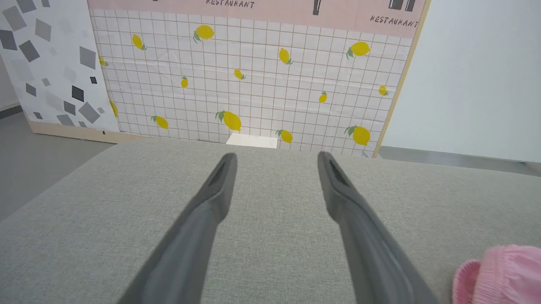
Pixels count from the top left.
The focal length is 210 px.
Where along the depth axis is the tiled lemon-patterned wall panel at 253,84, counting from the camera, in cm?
85.3 centimeters
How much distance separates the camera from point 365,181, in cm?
35.0 centimeters
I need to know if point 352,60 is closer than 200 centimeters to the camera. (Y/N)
Y
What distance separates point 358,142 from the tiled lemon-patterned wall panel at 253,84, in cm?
53.5 centimeters
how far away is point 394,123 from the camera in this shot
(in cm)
106.8 centimeters
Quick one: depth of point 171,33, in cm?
78.1 centimeters
